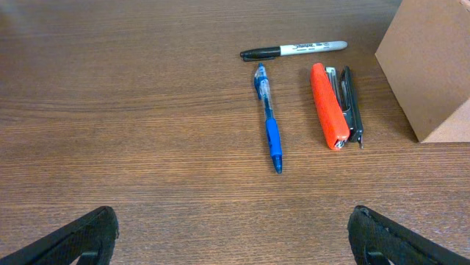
In the end effector's frame, what is the left/right and up/down move toward the blue pen at (261, 83)? (in cm)
Answer:
3.0 cm right and 0.3 cm up
Distance the end effector must still advance to draw even with the blue pen at (261, 83)? (in cm)
Answer:
19.7 cm
